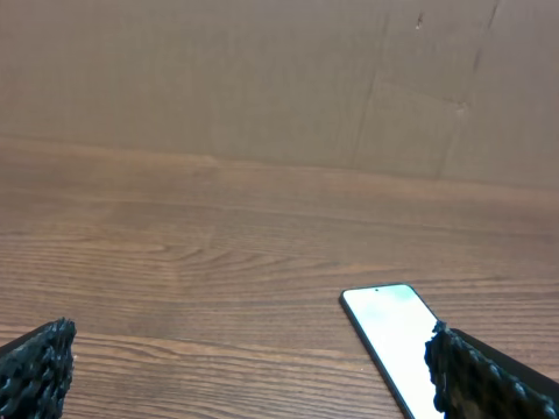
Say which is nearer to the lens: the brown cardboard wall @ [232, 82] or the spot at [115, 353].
The spot at [115, 353]
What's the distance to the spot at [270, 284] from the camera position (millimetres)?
363 millimetres
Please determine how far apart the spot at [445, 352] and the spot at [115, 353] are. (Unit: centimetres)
25.2 centimetres
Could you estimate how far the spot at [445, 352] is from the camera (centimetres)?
9.5 centimetres
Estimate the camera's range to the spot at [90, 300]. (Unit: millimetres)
313 millimetres
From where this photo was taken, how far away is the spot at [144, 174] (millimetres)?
525 millimetres
